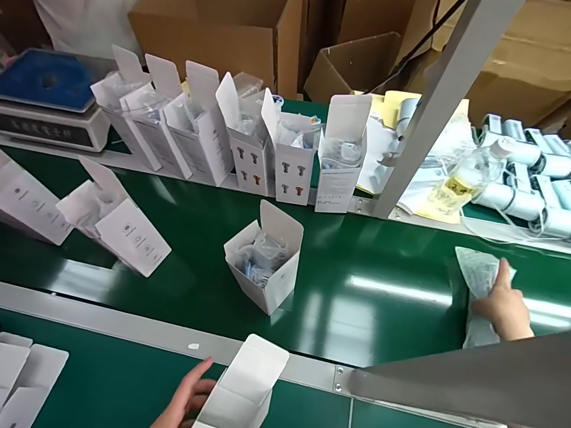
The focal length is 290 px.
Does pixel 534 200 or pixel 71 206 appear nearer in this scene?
pixel 71 206

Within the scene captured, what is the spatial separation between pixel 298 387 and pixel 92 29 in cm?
101.5

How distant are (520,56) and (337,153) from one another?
93.7 cm

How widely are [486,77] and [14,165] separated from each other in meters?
1.357

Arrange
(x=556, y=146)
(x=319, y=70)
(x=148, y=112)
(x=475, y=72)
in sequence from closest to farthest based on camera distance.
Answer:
(x=475, y=72)
(x=148, y=112)
(x=556, y=146)
(x=319, y=70)

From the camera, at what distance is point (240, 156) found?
0.562m

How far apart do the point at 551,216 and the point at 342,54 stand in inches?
51.49

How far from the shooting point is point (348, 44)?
1.479 meters

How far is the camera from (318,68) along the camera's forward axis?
4.870 feet

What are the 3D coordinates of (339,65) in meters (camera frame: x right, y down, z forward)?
(0.294, -0.816, 1.575)

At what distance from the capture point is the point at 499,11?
0.281m

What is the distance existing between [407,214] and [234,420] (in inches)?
19.71

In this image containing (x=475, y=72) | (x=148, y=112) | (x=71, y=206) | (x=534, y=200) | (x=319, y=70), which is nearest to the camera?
(x=475, y=72)

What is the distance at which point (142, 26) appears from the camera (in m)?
0.733

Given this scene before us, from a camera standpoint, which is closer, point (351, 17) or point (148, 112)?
point (148, 112)

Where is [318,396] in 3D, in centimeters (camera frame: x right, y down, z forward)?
(5.7, 32.0, 50.5)

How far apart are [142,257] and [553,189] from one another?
870 mm

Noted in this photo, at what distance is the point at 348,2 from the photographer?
4.824ft

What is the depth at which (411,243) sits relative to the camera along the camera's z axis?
76.2 centimetres

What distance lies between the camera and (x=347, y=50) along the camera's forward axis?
152.0 cm

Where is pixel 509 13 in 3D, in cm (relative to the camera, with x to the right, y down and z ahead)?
(21.9, -19.6, 28.1)

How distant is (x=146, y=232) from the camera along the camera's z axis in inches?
19.65

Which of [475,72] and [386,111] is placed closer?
[475,72]
